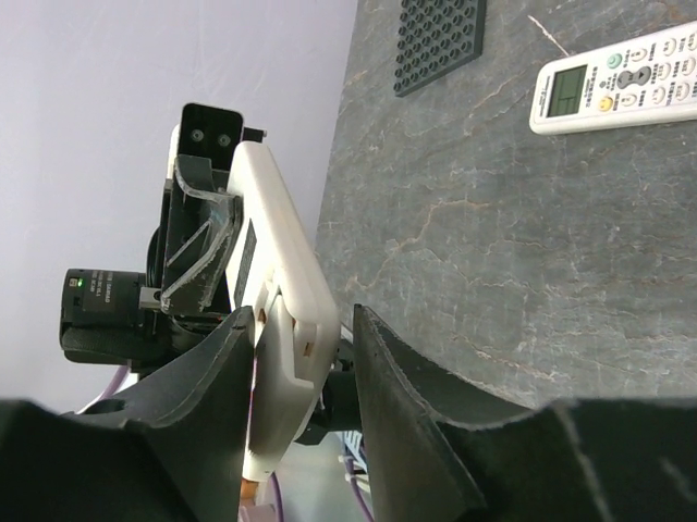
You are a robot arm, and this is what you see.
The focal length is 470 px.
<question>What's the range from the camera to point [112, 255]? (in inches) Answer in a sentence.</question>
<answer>In this image, the depth of point [112, 255] is roughly 25.7in.</answer>
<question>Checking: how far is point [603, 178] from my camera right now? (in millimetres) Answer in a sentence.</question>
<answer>Along the camera's viewing axis, point [603, 178] is 315mm out.</answer>
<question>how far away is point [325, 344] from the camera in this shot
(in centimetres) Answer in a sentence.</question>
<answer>In this image, the depth of point [325, 344] is roughly 12.5cm.</answer>
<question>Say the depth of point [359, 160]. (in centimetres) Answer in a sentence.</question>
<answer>Point [359, 160] lies at roughly 61.5cm from the camera.</answer>
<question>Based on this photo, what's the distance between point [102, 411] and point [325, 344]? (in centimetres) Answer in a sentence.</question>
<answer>Measured point to point, point [102, 411] and point [325, 344] are 6.7cm apart.</answer>
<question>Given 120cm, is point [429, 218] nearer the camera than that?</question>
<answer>Yes</answer>
